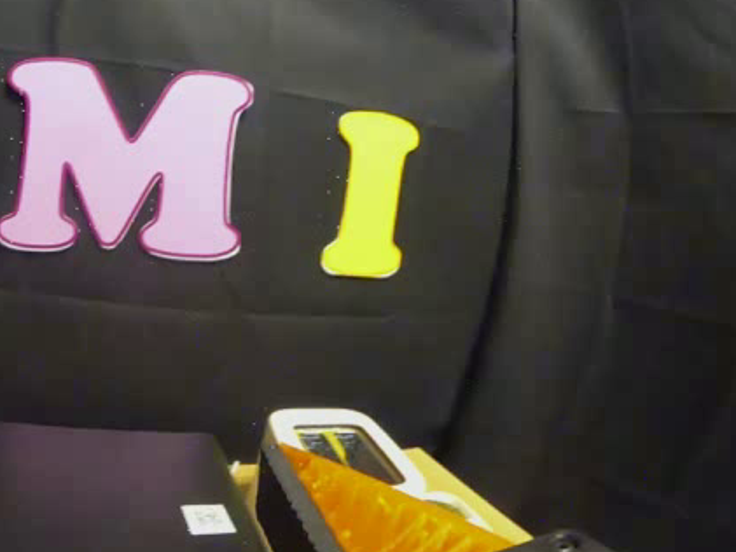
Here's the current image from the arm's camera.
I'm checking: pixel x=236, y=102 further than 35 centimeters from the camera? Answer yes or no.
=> yes
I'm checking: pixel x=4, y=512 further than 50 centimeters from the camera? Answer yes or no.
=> no
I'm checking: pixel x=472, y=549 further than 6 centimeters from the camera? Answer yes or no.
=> yes
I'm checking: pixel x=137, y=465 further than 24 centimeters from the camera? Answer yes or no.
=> yes
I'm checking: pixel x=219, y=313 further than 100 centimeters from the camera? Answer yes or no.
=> no
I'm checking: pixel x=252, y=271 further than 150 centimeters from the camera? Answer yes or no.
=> no
